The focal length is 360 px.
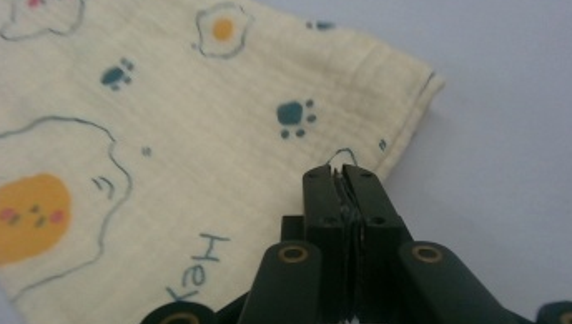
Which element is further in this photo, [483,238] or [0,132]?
[0,132]

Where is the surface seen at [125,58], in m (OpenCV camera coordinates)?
(-0.079, -0.051, 0.184)

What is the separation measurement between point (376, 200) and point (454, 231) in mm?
49

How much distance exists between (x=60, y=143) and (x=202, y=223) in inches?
3.41

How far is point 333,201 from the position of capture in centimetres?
8.6

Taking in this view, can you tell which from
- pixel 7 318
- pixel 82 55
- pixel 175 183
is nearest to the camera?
pixel 7 318

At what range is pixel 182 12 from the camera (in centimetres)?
18.8

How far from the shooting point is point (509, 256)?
111 millimetres

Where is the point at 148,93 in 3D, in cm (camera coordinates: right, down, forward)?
(-6.4, -3.2, 17.3)

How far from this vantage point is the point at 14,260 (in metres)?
0.124

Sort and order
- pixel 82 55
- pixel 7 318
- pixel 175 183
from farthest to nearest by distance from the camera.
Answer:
pixel 82 55 → pixel 175 183 → pixel 7 318

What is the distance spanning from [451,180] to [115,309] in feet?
0.382

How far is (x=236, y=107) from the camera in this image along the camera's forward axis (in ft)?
0.524

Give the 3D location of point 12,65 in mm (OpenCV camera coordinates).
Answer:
(-137, -48, 190)

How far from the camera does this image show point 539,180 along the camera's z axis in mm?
121

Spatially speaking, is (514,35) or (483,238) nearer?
(483,238)

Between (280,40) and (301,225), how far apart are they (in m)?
0.105

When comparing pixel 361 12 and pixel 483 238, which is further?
pixel 361 12

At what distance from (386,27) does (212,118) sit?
9.0 cm

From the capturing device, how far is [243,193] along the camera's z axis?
0.130m

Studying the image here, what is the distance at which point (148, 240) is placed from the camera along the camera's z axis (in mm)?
124

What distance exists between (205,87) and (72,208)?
0.074m

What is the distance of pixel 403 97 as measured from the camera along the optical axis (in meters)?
0.125
